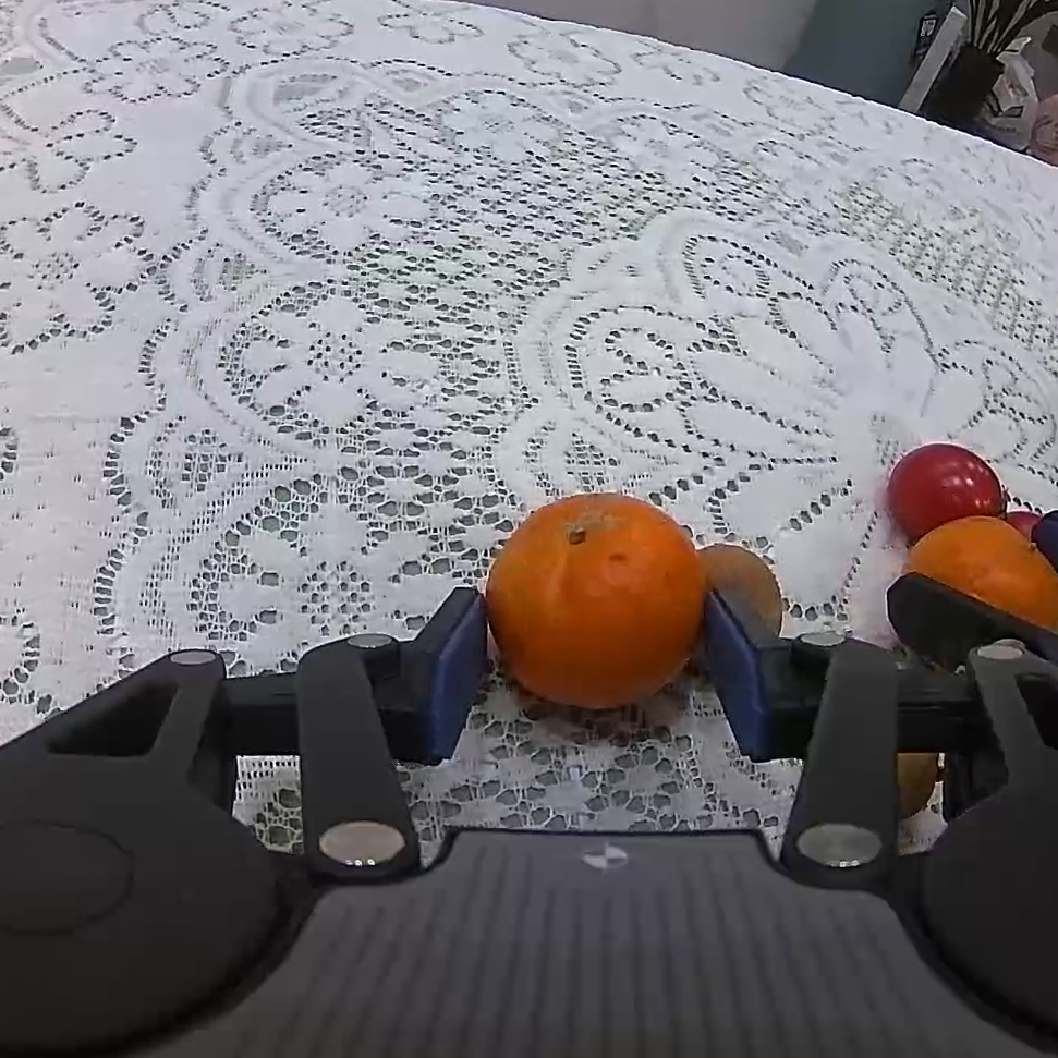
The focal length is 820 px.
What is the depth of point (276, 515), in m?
0.175
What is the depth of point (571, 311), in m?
0.255
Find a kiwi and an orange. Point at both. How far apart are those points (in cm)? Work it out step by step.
Kiwi: pixel (917, 782), depth ≈ 15.0 cm
Orange: pixel (593, 596), depth ≈ 13.9 cm
Difference across the image ≈ 8.2 cm
Depth difference = 15.0 − 13.9 = 1.1 cm
Total distance = √(difference across the image² + depth difference²) = √(8.2² + 1.1²) = 8.3 cm
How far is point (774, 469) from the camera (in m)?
0.233
